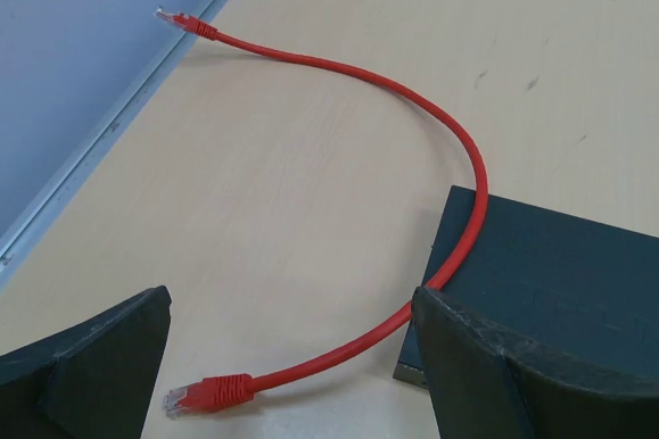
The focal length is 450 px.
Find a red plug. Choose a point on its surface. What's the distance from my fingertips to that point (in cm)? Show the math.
Where the fingertips would meet: pixel (290, 296), depth ~ 14.9 cm
Red plug: pixel (217, 394), depth ~ 19.4 cm
Ahead = object depth - fingertip depth = 19.4 - 14.9 = 4.5 cm
Right of the fingertips ~ -3.4 cm
Down from the fingertips ~ 4.8 cm
Straight-line distance = sqrt(ahead**2 + right**2 + down**2) = sqrt(4.5**2 + (-3.4)**2 + 4.8**2) = 7.4 cm
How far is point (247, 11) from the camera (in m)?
0.371
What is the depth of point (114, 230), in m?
0.260
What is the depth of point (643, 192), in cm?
24.4
